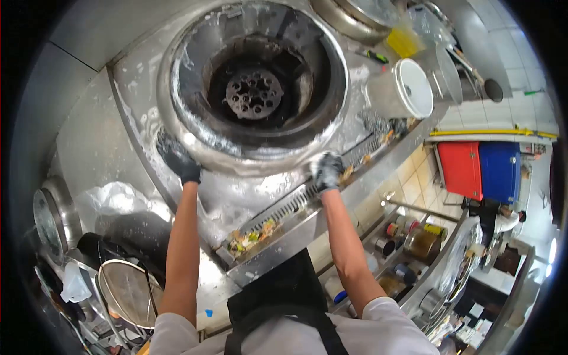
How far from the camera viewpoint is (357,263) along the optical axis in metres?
0.369

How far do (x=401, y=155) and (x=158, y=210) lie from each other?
0.830 meters

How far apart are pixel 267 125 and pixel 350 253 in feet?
1.811

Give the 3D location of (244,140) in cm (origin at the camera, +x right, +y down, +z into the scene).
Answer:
(-8.9, -8.9, 36.2)

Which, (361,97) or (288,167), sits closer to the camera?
(288,167)

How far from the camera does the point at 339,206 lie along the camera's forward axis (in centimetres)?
43.0

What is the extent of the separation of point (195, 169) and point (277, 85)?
403 millimetres

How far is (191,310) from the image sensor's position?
23.0cm

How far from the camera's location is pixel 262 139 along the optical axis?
0.370 meters

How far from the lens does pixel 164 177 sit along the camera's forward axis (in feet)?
1.424

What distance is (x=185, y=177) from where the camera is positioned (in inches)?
16.10

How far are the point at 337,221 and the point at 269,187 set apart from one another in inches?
8.82

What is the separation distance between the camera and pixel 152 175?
411 millimetres

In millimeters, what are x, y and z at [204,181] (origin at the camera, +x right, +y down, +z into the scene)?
(-240, -4, 487)

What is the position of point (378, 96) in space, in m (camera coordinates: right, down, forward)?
(0.315, -0.301, 0.524)

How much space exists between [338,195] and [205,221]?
1.262 feet

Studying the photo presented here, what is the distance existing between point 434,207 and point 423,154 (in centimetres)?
80.9

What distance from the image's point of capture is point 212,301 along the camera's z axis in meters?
1.322

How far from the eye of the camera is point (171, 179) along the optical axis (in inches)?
17.59
